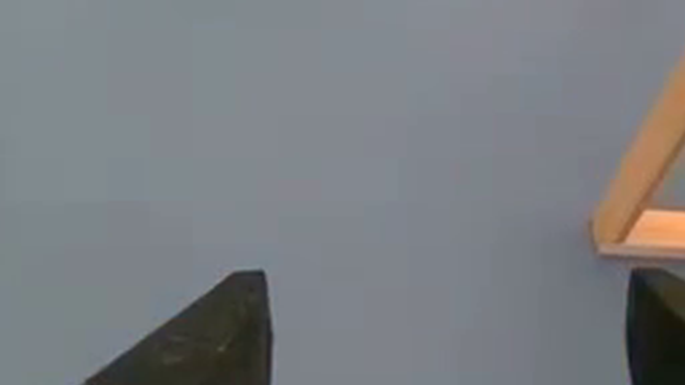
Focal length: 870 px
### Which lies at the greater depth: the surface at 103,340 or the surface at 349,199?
the surface at 349,199

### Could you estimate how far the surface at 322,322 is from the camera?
roughly 13.8 in

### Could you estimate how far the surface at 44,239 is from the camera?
roughly 14.2 in

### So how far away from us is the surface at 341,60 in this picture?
roughly 17.2 in

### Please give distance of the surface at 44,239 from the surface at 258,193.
roughly 3.6 in

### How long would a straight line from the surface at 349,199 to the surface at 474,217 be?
roughly 2.2 in

